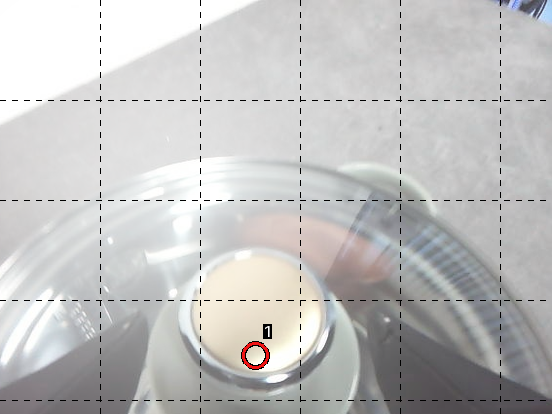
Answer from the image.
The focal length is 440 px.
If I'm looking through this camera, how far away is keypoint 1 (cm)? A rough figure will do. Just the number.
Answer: 13
